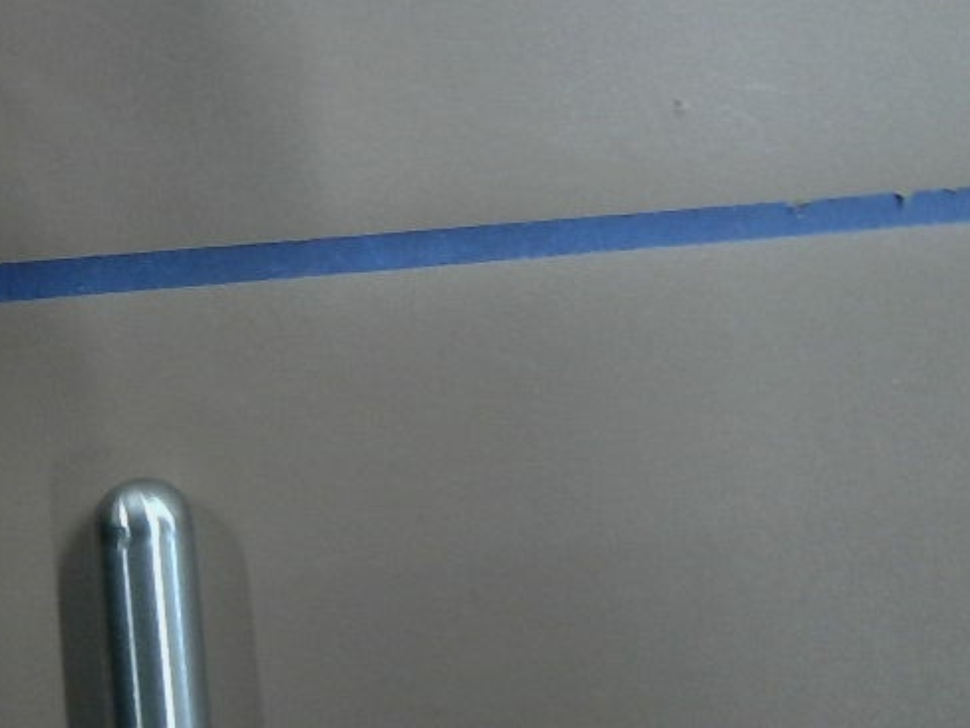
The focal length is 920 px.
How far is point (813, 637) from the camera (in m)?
0.246
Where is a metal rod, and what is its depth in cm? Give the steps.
Location: (146, 528)
Opposite edges: (110, 609), (197, 601)
Size in pixels = sqrt((197 - 110)**2 + (609 - 601)**2) = 87 px
True size ~ 2.2 cm
Distance from the camera = focal length * true size / size in pixels = 920 * 2.2 / 87 = 23.3 cm
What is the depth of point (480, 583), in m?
0.242
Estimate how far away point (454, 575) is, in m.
0.241
